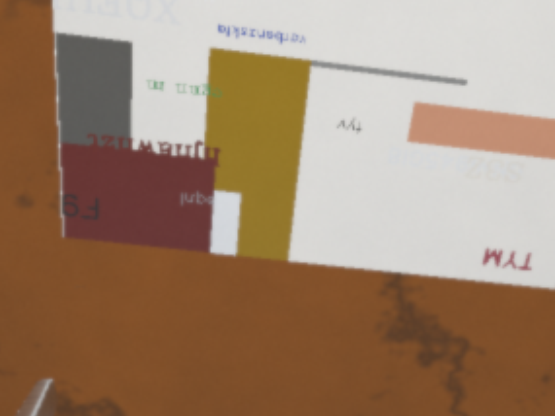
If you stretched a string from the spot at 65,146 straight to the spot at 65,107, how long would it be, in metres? 0.015 metres
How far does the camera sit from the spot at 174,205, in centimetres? 32.3 centimetres
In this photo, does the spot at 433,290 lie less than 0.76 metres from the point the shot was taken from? Yes
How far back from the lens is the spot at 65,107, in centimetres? 30.6 centimetres
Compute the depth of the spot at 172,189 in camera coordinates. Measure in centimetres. 32.0 centimetres
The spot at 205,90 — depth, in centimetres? 29.9 centimetres
